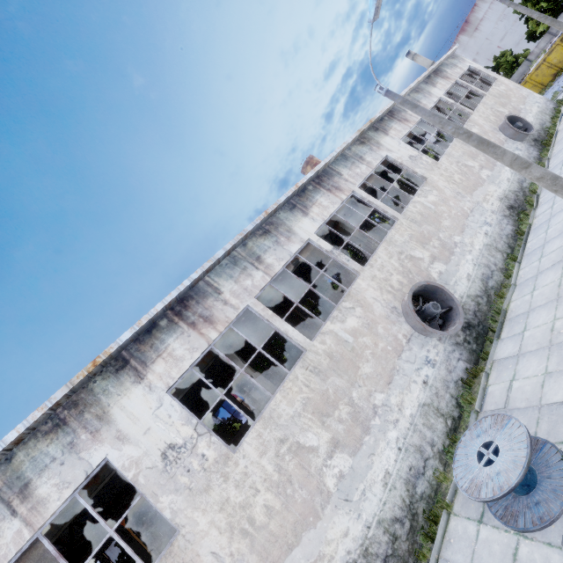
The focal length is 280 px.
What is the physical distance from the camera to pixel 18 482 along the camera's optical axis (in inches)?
267

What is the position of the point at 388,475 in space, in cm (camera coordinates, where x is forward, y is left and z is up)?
(818, -311, -564)

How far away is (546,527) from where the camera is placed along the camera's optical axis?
5328 millimetres

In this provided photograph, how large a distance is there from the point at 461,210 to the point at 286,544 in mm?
15770

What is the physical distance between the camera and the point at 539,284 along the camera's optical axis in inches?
406

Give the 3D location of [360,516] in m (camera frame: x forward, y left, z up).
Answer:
(7.59, -2.12, -6.34)

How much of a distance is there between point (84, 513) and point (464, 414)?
70.4ft

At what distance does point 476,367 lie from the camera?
9969 mm

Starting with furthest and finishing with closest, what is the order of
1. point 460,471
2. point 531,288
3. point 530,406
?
1. point 531,288
2. point 530,406
3. point 460,471

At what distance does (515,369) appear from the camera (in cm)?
866

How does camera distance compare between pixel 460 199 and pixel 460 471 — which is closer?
pixel 460 471

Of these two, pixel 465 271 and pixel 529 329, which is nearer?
pixel 529 329

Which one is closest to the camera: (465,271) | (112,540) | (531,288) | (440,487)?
(440,487)

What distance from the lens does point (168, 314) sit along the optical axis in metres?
9.40

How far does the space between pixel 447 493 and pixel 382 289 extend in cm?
661

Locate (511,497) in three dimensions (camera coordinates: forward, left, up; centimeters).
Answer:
(623, -509, -478)

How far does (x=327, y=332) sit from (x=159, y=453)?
616cm

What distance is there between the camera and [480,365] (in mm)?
10289

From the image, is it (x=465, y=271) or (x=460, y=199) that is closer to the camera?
(x=465, y=271)

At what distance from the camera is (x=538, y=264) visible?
36.7 ft

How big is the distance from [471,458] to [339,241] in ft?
103

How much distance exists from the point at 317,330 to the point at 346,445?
70.8 ft

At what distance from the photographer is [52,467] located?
277 inches
